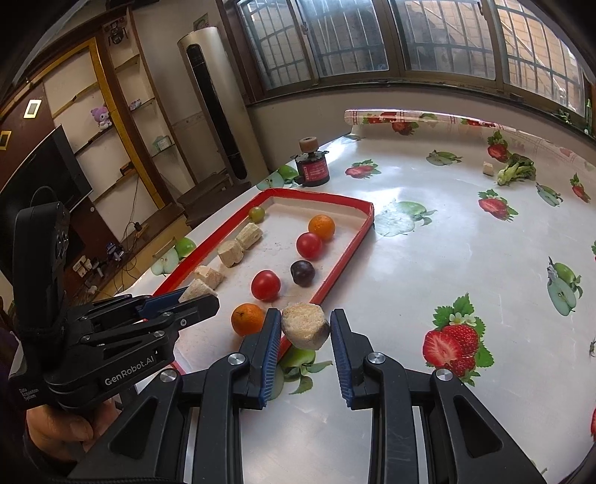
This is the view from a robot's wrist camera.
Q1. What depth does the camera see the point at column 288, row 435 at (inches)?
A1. around 5.8 in

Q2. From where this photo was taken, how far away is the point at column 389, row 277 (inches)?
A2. around 9.4 in

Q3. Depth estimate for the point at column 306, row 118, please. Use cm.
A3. around 155.0 cm

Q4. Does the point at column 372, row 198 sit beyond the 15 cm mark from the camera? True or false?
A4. true

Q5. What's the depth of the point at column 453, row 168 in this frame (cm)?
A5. around 37.2 cm

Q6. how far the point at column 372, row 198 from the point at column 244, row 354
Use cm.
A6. around 33.0 cm

